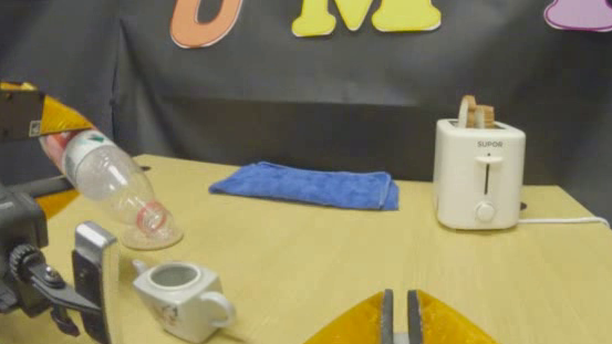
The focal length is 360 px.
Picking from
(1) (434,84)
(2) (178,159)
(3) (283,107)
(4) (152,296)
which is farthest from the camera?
(2) (178,159)

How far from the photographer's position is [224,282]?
1.216ft

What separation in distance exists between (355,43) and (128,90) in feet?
2.648

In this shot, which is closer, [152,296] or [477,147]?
[152,296]

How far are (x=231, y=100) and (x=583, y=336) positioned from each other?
0.891 metres

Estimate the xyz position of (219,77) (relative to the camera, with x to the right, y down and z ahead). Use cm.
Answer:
(-24.5, -27.5, 90.5)

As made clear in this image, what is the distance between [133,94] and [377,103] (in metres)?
0.846

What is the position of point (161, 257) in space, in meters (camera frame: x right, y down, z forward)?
(-0.196, 0.126, 0.422)

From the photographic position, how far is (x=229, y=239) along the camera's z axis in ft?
1.594

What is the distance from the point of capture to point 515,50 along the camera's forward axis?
0.535 metres

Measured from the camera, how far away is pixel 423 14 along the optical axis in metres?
0.620

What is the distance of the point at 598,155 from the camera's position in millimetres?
510

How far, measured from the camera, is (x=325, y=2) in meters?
0.738

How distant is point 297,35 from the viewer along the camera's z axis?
794 mm

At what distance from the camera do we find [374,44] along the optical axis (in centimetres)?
69.8

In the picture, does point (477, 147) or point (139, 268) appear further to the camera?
point (477, 147)

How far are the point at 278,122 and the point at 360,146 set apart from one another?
0.214 m
